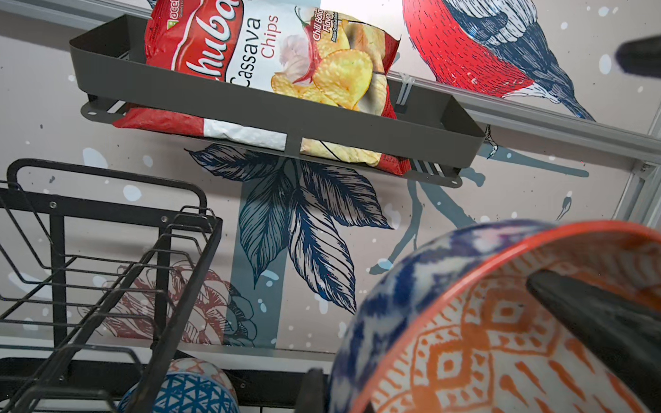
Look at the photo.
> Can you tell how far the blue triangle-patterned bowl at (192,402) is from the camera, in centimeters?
Measured from the camera, the blue triangle-patterned bowl at (192,402) is 29.5 centimeters away.
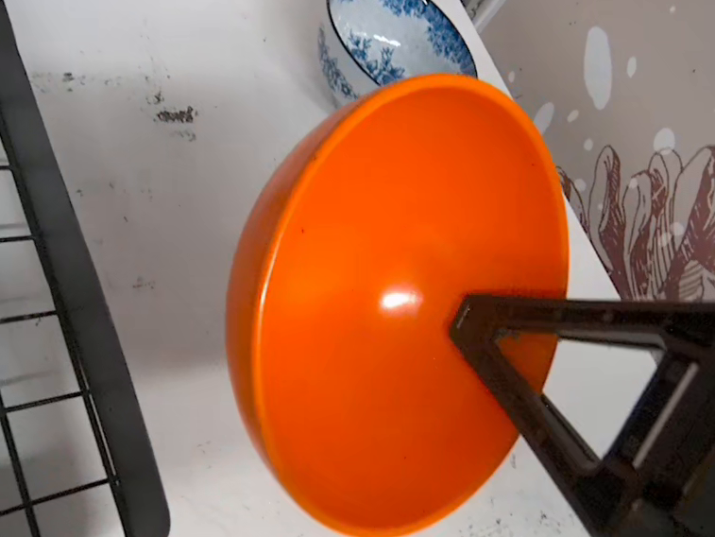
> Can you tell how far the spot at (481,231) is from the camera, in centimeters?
Measured from the camera, the spot at (481,231) is 20.6 centimeters away.
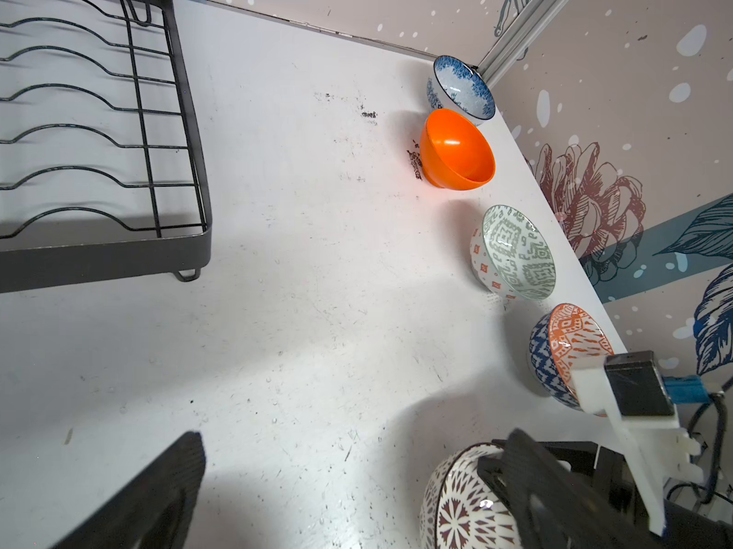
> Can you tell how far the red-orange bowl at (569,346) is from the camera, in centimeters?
Measured from the camera, the red-orange bowl at (569,346) is 40.0 centimeters away.
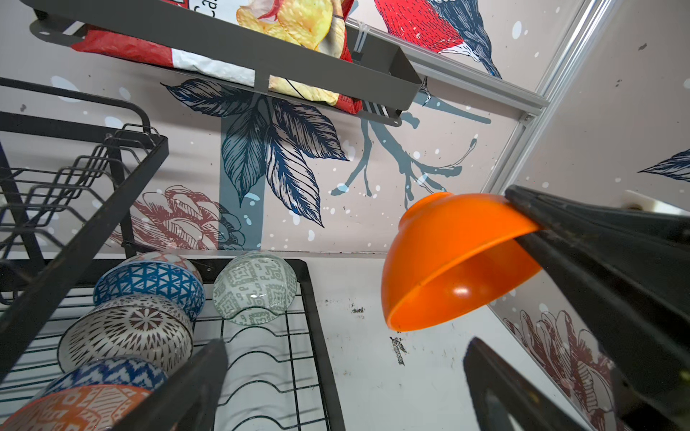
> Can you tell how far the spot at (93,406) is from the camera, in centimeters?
Measured from the camera, the spot at (93,406) is 17.2 centimeters away.
